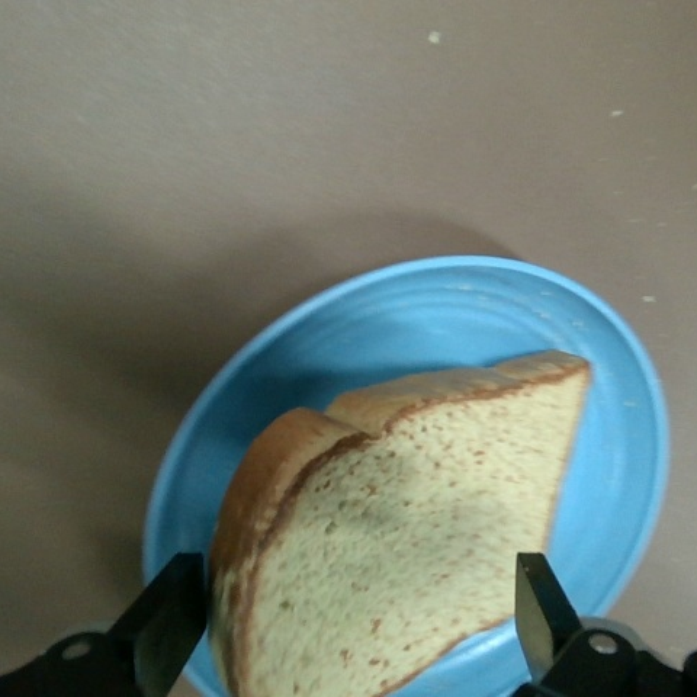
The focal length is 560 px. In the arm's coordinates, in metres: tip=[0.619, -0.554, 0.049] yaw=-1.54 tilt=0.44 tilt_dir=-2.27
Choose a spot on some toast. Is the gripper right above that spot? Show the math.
Toast: at (407, 536)
Spot straight below the gripper: (361, 567)
Error right in the image ≈ 0.014 m
Error up in the image ≈ 0.008 m
Image right, in the arm's axes = (cos(yaw), sin(yaw)) = (cos(-1.54), sin(-1.54)) = (0.031, -1.000)
Image up, in the arm's axes = (-sin(yaw), cos(yaw)) = (1.000, 0.031)
Move = error right × image right + error up × image up = 0.014 × (0.031, -1.000) + 0.008 × (1.000, 0.031) = (0.008, -0.014) m
Target = tip + move = (0.619, -0.554) + (0.008, -0.014) = (0.627, -0.568) m
Length of the move = √(0.008² + (-0.014)²) = 0.016 m
Lined up (within 0.02 m)? 0.016 < 0.02, so yes
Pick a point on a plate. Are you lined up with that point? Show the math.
Plate: at (609, 436)
Spot straight below the gripper: (361, 567)
Error right in the image ≈ 0.116 m
Error up in the image ≈ 0.001 m
Image right, in the arm's axes = (cos(yaw), sin(yaw)) = (cos(-1.54), sin(-1.54)) = (0.031, -1.000)
Image up, in the arm's axes = (-sin(yaw), cos(yaw)) = (1.000, 0.031)
Move = error right × image right + error up × image up = 0.116 × (0.031, -1.000) + 0.001 × (1.000, 0.031) = (0.005, -0.116) m
Target = tip + move = (0.619, -0.554) + (0.005, -0.116) = (0.624, -0.670) m
Length of the move = √(0.005² + (-0.116)²) = 0.116 m
Lined up (within 0.02 m)? 0.116 ≥ 0.02, so no
